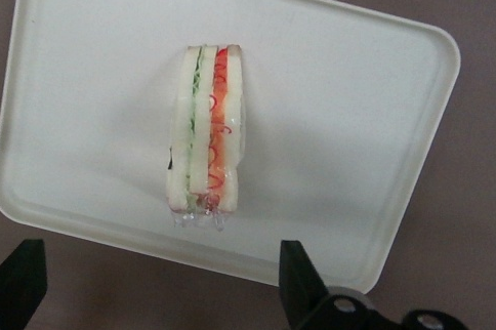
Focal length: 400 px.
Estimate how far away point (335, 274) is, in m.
0.382
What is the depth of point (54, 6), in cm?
34.3
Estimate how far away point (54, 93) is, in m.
0.359
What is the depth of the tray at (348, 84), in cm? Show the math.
True size ≈ 37.9 cm
Opposite edges: (7, 69), (418, 172)
Size in pixels = sqrt((418 - 7)^2 + (172 - 69)^2) = 424 px
Distance from the camera = focal length * true size / size in pixels = 400 * 37.9 / 424 = 35.8 cm
